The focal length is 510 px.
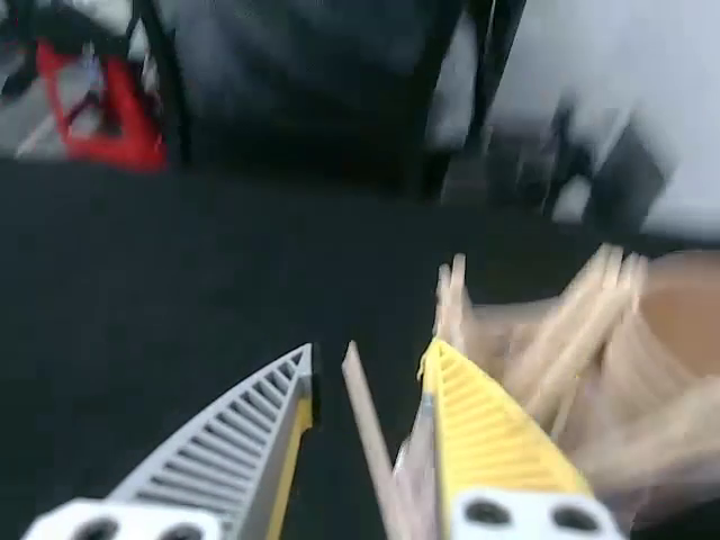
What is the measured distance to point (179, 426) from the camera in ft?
1.115

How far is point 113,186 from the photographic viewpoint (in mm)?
490

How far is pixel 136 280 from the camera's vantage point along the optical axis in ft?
1.372

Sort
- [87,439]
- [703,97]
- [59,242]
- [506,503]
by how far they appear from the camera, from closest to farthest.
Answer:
[506,503] → [87,439] → [59,242] → [703,97]

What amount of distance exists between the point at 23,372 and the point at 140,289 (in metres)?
0.098

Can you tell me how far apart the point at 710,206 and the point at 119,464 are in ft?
3.613

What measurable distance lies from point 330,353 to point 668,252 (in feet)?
1.080

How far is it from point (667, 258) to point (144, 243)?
0.467 meters

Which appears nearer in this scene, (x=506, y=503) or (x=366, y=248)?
(x=506, y=503)

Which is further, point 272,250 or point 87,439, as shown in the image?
point 272,250

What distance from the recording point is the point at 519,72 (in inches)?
59.37

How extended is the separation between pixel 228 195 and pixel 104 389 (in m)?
0.211

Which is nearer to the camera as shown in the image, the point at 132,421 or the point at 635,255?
the point at 132,421

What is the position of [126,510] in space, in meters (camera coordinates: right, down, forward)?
(-0.031, 0.034, 0.072)

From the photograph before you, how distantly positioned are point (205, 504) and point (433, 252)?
15.42 inches

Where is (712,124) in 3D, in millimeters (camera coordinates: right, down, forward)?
(708, -271, 992)

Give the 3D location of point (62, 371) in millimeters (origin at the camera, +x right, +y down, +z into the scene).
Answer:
(-201, 76, 362)

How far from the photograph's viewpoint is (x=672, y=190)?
3.629 ft

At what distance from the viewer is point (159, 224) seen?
1.512ft

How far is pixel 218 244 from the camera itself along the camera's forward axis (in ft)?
1.471

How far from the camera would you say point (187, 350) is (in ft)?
1.240

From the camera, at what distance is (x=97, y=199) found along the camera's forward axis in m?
0.476

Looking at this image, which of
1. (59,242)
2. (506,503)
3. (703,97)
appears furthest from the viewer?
(703,97)
